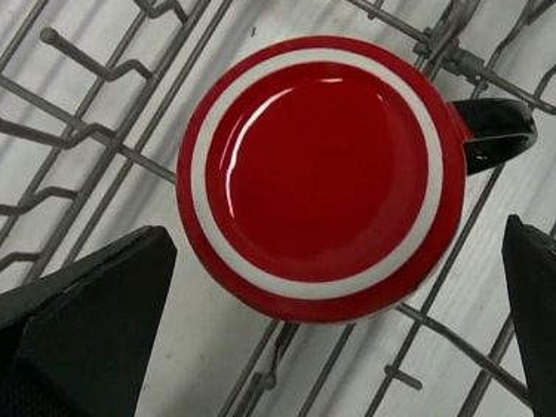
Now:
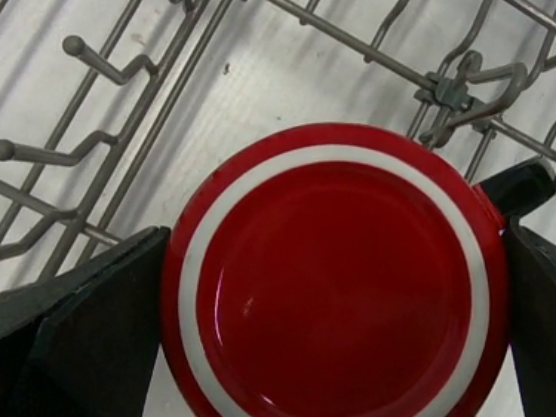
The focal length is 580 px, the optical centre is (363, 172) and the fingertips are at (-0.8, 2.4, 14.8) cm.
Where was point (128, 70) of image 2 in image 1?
[159, 8]
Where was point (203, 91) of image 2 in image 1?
[232, 50]
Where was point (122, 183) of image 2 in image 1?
[154, 115]
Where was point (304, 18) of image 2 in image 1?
out of view
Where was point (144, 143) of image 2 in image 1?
[175, 84]
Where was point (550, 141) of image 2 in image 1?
[539, 93]
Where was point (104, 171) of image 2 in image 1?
[139, 102]
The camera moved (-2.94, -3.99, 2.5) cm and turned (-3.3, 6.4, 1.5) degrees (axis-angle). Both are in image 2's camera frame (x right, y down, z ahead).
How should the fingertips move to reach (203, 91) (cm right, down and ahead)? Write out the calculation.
Match in image 1: (232, 50)
Lens distortion: small
With the camera's turn undone = (232, 50) rotated by (3.3, -6.4, -1.5) degrees = (156, 14)
Shift in y = 14 − 91 = -77 px
Pixels from centre = 14 − 172 = -158 px
Depth = (focal length × move down − pixels from centre × move ahead) ÷ shift = (580 × (-3.99) − (-158) × 2.5) ÷ (-77) = (-2314.2 − (-395)) ÷ (-77) = -1919.2 ÷ (-77) = 24.9 cm
Right of the camera = (x − centre x) × depth ÷ focal length = (203 − 363) × 24.9 ÷ 580 = -6.9 cm
Down from the camera = (y − centre y) × depth ÷ focal length = (91 − 172) × 24.9 ÷ 580 = -3.5 cm
From the fingertips = (right, down, depth) − fingertips = (-6.9, -3.5, 24.9) − (-0.8, 2.4, 14.8) = (-6.1, -5.9, 10.1) cm
Would the fingertips close on that exact spot? no
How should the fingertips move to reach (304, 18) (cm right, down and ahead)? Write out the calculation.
Match in image 1: out of view, so can't triangulate
Depth by eye ≈ 22.3 cm
Right of the camera = (x − centre x) × depth ÷ focal length = (304 − 363) × 22.3 ÷ 580 = -2.3 cm
Down from the camera = (y − centre y) × depth ÷ focal length = (18 − 172) × 22.3 ÷ 580 = -5.9 cm
From the fingertips = (right, down, depth) − fingertips = (-2.3, -5.9, 22.3) − (-0.8, 2.4, 14.8) = (-1.5, -8.3, 7.5) cm
Would the fingertips close on that exact spot? no
